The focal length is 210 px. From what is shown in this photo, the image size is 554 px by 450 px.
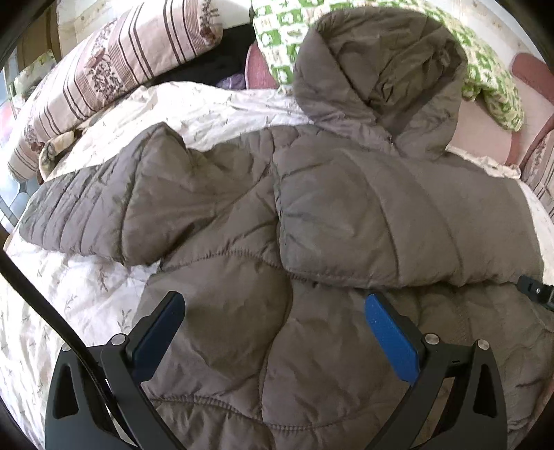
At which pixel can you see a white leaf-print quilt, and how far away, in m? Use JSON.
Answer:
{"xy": [214, 110], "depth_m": 0.335}

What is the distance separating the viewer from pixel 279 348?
106mm

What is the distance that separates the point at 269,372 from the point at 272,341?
19 millimetres

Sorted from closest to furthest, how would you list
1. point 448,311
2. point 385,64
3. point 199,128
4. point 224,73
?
point 448,311, point 385,64, point 199,128, point 224,73

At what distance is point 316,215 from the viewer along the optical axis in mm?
114

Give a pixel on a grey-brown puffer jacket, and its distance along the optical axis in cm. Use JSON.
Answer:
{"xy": [263, 284], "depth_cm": 12.9}

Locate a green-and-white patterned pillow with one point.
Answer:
[277,31]

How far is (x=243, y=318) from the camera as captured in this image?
114 millimetres

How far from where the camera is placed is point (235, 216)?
0.16 m

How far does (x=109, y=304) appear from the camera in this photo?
0.14 meters

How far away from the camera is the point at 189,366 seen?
0.310 ft

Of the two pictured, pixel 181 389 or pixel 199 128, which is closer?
pixel 181 389

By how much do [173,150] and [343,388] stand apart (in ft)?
0.76

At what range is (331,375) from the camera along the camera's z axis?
94 mm

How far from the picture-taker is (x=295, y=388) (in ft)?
0.30

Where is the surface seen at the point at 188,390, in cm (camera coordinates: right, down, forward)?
(-4.8, 8.7, 8.6)

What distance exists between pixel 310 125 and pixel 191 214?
0.735 feet

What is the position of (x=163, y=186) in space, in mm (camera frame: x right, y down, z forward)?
(-91, -37, 153)

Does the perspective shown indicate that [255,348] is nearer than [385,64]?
Yes

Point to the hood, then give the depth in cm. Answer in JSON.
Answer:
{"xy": [381, 69], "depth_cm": 19.4}

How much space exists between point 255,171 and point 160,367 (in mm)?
187

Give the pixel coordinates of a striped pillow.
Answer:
[114,59]
